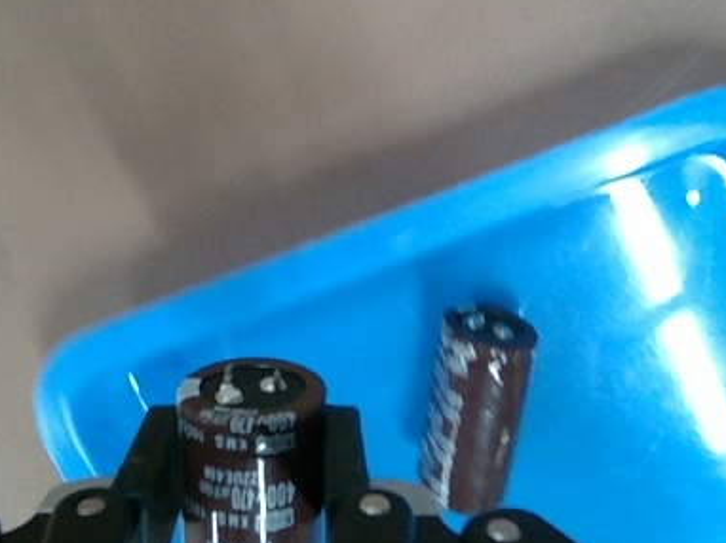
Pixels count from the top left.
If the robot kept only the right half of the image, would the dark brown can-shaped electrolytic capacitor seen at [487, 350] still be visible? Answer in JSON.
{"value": "yes"}
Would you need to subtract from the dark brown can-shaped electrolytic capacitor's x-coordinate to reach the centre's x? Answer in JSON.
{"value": "yes"}
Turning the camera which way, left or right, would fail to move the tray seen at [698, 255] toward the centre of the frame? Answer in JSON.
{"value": "left"}
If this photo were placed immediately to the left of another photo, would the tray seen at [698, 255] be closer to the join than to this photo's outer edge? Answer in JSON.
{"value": "yes"}
